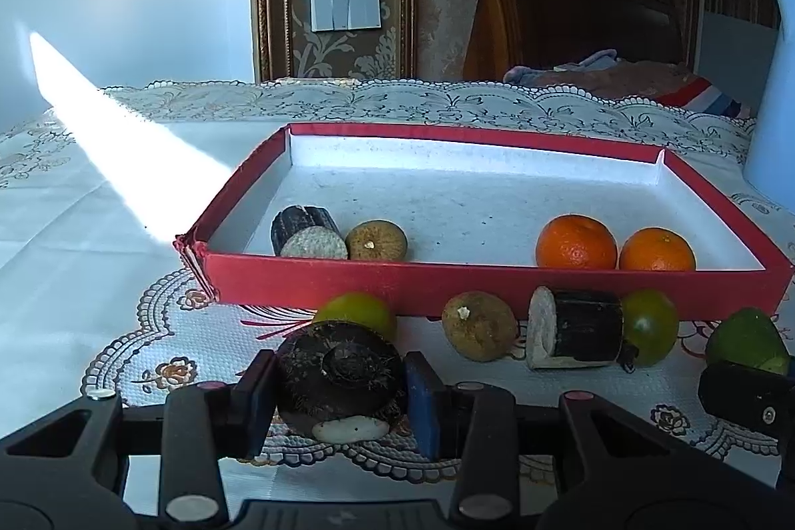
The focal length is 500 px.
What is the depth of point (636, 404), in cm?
16.7
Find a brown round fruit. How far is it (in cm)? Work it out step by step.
Pixel: (480, 326)
Edges: (449, 341), (511, 310)
Span in the image = √((511 − 449)² + (341 − 310)²) = 69 px
Real span ≈ 2.8 cm
Distance = focal length × real span / span in the image = 500 × 2.8 / 69 = 20.3 cm
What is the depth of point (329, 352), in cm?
14.0
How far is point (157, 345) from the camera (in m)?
0.203
